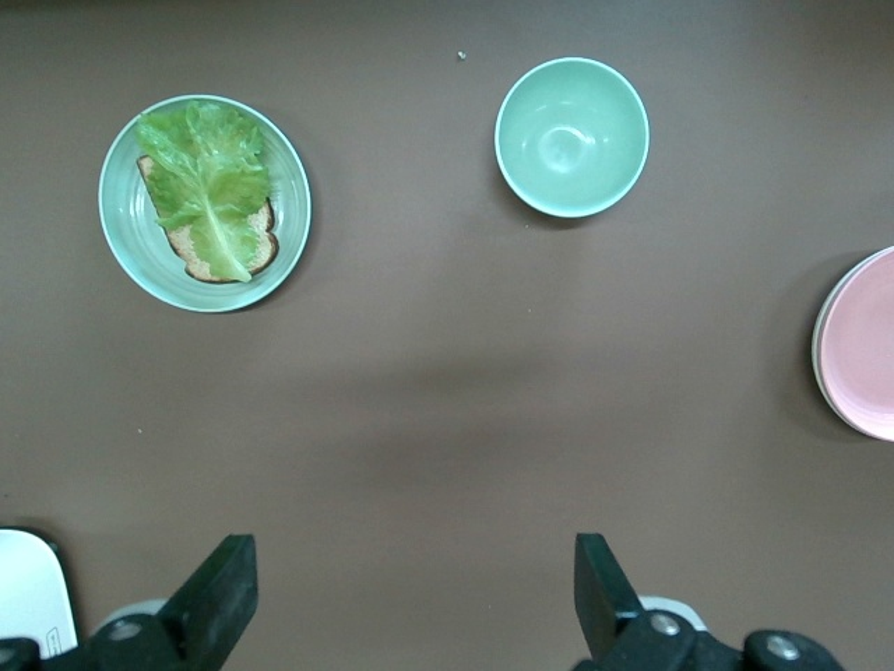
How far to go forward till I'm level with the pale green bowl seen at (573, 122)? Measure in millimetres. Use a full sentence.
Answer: Along the tool axis, the pale green bowl seen at (573, 122) sits beyond the tool tip by 355 mm.
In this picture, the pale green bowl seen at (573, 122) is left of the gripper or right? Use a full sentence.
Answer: Relative to my fingers, the pale green bowl seen at (573, 122) is on my right.
